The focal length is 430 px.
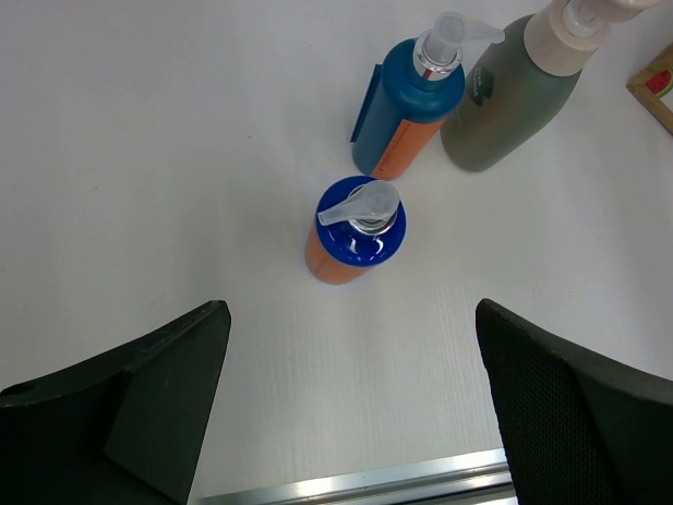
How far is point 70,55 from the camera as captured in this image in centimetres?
38.0

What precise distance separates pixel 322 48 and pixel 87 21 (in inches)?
8.35

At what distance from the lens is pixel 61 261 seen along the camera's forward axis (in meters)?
0.351

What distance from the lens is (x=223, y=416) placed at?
347mm

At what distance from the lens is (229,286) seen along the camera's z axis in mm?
364

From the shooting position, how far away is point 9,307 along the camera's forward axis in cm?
34.1

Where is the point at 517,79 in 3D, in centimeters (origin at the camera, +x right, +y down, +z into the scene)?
(12.4, -11.9, 28.8)

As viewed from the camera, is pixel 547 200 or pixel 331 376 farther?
pixel 547 200

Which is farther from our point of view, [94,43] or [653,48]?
[653,48]

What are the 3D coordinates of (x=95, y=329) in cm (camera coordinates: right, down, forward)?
(-19.5, 6.3, 34.6)

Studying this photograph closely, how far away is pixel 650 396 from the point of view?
0.064m

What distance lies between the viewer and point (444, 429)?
0.365 metres

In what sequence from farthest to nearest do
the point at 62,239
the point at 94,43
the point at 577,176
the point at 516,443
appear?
the point at 577,176 > the point at 94,43 > the point at 62,239 > the point at 516,443

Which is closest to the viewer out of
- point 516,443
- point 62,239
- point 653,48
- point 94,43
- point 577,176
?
point 516,443

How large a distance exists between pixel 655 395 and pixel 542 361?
1.12 inches

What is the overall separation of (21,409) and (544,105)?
12.79 inches

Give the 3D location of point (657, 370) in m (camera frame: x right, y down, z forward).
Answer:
(0.307, 0.113, 0.396)

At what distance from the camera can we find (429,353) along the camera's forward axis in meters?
0.374

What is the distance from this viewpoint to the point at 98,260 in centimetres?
35.5

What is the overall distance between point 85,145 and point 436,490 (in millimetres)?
422

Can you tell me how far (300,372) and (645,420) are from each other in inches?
12.54

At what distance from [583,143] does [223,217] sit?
1.194 feet

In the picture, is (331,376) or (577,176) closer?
(331,376)
